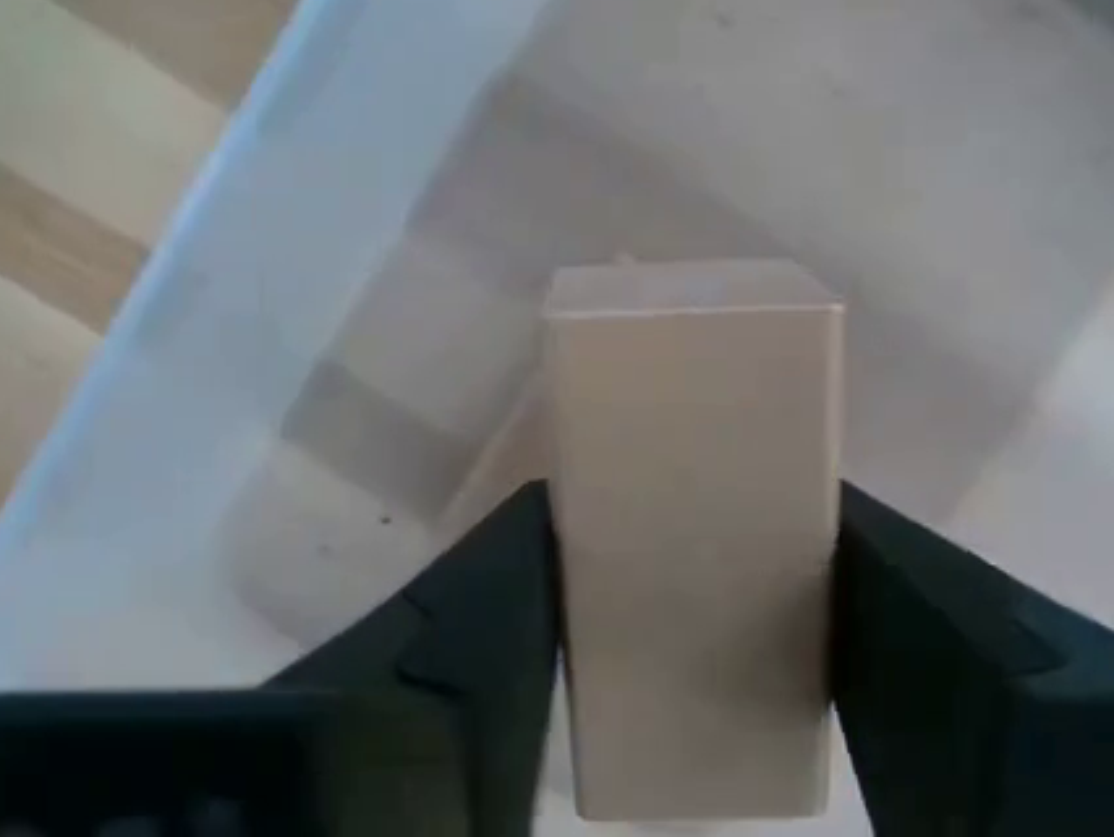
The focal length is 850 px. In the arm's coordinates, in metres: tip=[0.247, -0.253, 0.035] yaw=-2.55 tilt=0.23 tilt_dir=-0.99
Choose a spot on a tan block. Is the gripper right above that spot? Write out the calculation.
Tan block: at (691, 349)
Where the gripper would land: (690, 511)
Error right in the image ≈ -0.002 m
Error up in the image ≈ 0.023 m
Image right, in the arm's axes = (cos(yaw), sin(yaw)) = (cos(-2.55), sin(-2.55)) = (-0.830, -0.558)
Image up, in the arm's axes = (-sin(yaw), cos(yaw)) = (0.558, -0.830)
Move = error right * image right + error up * image up = -0.002 * (-0.830, -0.558) + 0.023 * (0.558, -0.830) = (0.014, -0.018) m
Target = tip + move = (0.247, -0.253) + (0.014, -0.018) = (0.261, -0.271) m
Distance to move = sqrt(0.014^2 + (-0.018)^2) = 0.023 m
Lined up (within 0.02 m)? 0.023 >= 0.02, so no
